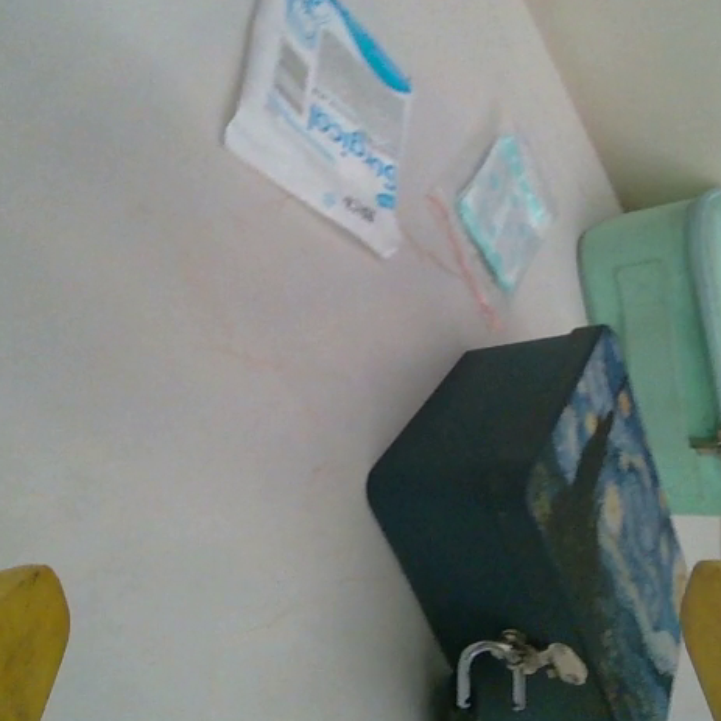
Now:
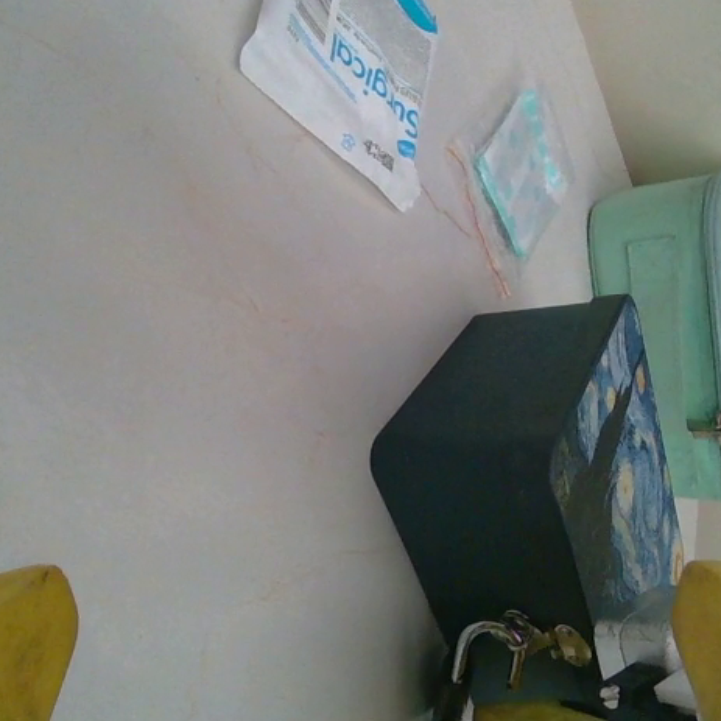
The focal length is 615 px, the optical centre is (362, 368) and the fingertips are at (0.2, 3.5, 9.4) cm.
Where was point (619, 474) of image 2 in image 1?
[604, 495]
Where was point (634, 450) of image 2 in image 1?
[621, 472]
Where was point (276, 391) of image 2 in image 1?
[271, 431]
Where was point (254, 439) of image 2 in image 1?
[252, 477]
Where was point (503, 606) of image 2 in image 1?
[500, 626]
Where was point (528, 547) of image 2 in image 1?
[515, 567]
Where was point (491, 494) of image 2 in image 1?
[476, 517]
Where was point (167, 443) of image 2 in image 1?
[168, 483]
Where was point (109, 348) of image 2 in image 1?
[110, 400]
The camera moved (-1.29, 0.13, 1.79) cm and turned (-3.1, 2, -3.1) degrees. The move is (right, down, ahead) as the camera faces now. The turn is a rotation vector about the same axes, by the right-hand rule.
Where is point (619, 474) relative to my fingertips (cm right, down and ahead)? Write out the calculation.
Match in image 1: (604, 495)
Lens distortion: small
Without the rotation = (604, 495) rotated by (3.1, -2, 3.1) degrees = (571, 471)
Disparity in x = 571 - 619 = -48 px
Pixels from centre = 571 - 362 = 209 px
Depth = (focal length * move right - pixels from centre * move ahead) / disparity = (615 * (-1.29) - 209 * 1.79) / (-48) = (-793.35 - 374.11) / (-48) = -1167.46 / (-48) = 24.3 cm
Right of the camera = (x - centre x) * depth / focal length = (619 - 362) * 24.3 / 615 = 10.2 cm
Down from the camera = (y - centre y) * depth / focal length = (474 - 368) * 24.3 / 615 = 4.2 cm
From the fingertips = (right, down, depth) - fingertips = (10.2, 4.2, 24.3) - (0.2, 3.5, 9.4) = (10.0, 0.7, 14.9) cm
Is that point where the fingertips would close? no
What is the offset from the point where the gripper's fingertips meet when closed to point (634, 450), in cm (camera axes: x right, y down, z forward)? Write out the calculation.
Match in image 1: (621, 472)
Lens distortion: small
Without the rotation = (621, 472) rotated by (3.1, -2, 3.1) degrees = (589, 450)
Disparity in x = 589 - 634 = -45 px
Pixels from centre = 589 - 362 = 227 px
Depth = (focal length * move right - pixels from centre * move ahead) / disparity = (615 * (-1.29) - 227 * 1.79) / (-45) = (-793.35 - 406.33) / (-45) = -1199.68 / (-45) = 26.7 cm
Right of the camera = (x - centre x) * depth / focal length = (634 - 362) * 26.7 / 615 = 11.8 cm
Down from the camera = (y - centre y) * depth / focal length = (450 - 368) * 26.7 / 615 = 3.6 cm
From the fingertips = (right, down, depth) - fingertips = (11.8, 3.6, 26.7) - (0.2, 3.5, 9.4) = (11.6, 0.1, 17.3) cm
Is that point where the fingertips would close? no
